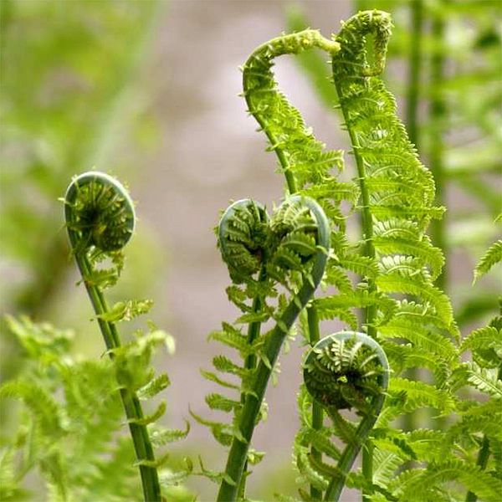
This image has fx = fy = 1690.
estimated depth of the fern stem near x=269, y=365 - 80.8cm
sensor-to-fern near x=258, y=304 distance - 83.9cm
the green stalk near x=252, y=366 distance to camera - 83.8cm
camera-to-pixel x=325, y=399 distance - 80.7cm
